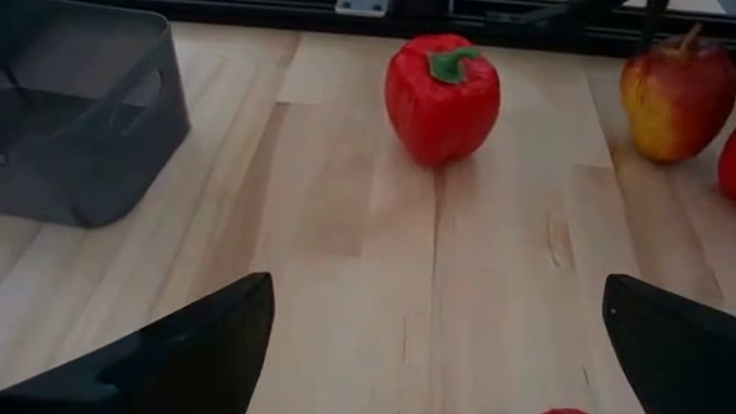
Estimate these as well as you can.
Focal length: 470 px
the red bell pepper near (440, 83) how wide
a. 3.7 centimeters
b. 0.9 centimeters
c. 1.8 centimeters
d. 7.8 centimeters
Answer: d.
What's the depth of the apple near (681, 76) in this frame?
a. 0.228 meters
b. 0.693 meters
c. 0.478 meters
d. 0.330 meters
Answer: d.
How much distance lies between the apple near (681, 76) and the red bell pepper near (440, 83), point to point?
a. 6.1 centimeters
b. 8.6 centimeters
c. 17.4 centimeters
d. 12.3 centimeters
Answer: c.
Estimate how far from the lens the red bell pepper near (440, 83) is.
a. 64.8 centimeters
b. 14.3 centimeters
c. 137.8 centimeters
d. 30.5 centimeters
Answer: d.
